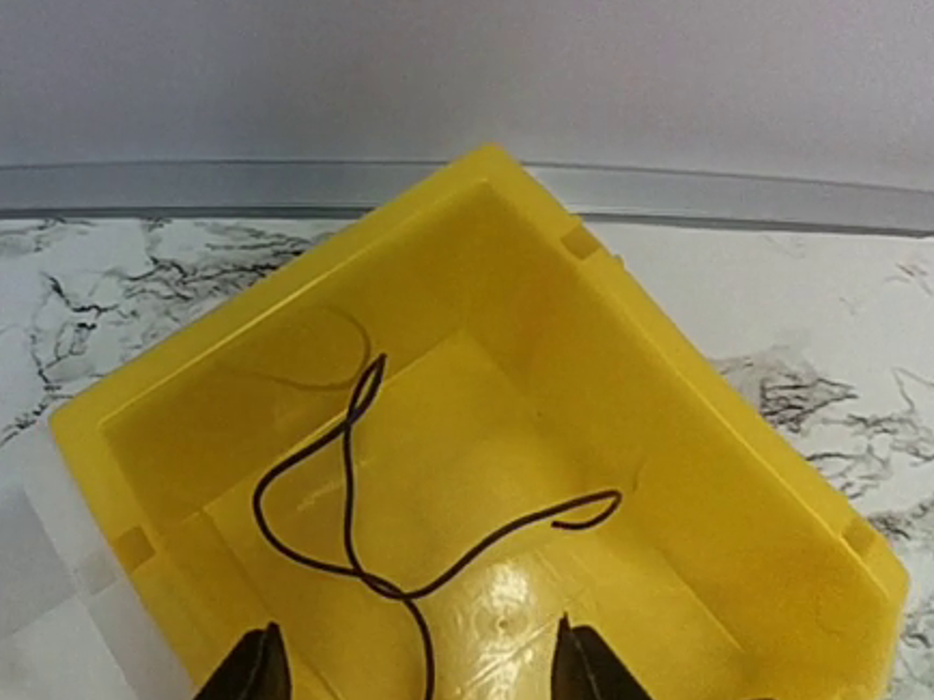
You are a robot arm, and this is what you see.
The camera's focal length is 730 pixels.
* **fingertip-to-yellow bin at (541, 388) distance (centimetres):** 11.4
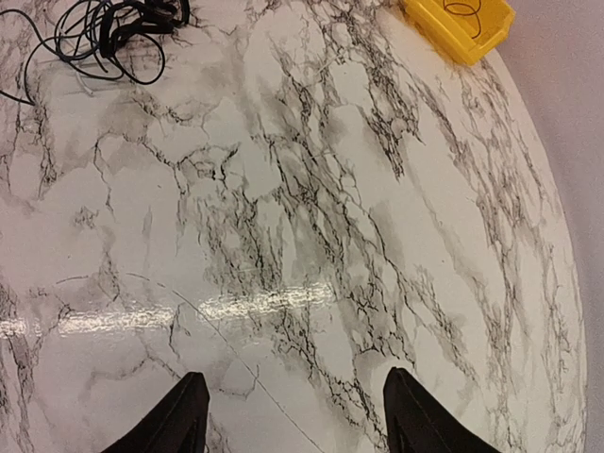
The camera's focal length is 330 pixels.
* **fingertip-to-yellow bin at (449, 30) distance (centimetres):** 40.2
